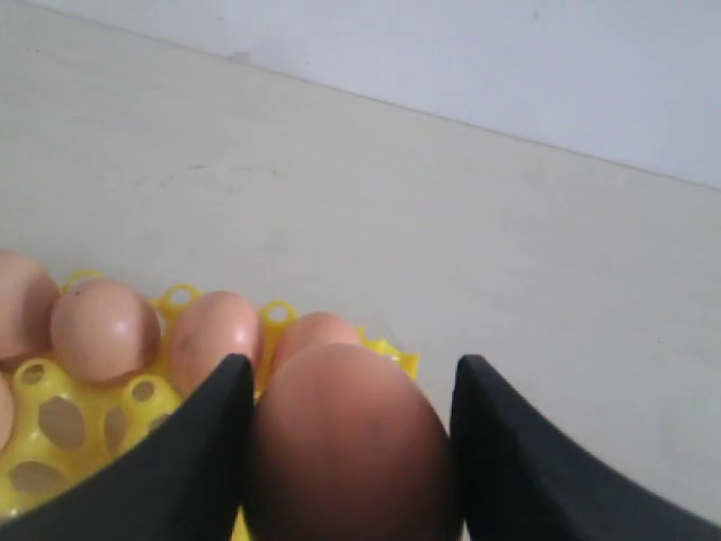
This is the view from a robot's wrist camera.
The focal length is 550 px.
What's the length of the vector from the point at 181,342 to the point at 517,458 in m? Reply in plain English.
Just about 0.191 metres.
Distance of the point at 460,55 from camera < 0.2 metres?
nope
The point at 673,325 is it farther from camera than the point at 517,458?
yep
the depth at the point at 161,372 in m? Reply in plain English.
The camera is 0.253 metres from the point at 161,372.
I'd like to know which is nearer the camera: the point at 181,342 or the point at 302,233. Reply in plain English.
It looks like the point at 181,342 is nearer.
Say the depth of the point at 388,188. Answer in m. Reply in plain English.
Somewhere near 0.407 metres.
Measure the straight-line distance from the point at 673,325 to the point at 161,372. Answer in m. Reply in plain English.
About 0.320 metres.
how far away is the point at 388,188 from the point at 460,55
Answer in m. Reply in plain English.
That's roughly 0.115 metres.
